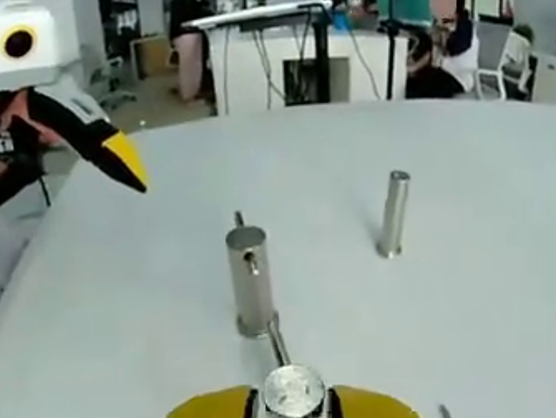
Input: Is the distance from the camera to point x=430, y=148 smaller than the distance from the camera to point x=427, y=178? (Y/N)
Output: N
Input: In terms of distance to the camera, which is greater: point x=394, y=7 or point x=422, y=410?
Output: Point x=394, y=7
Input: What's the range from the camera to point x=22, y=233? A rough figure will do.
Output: 0.30 m
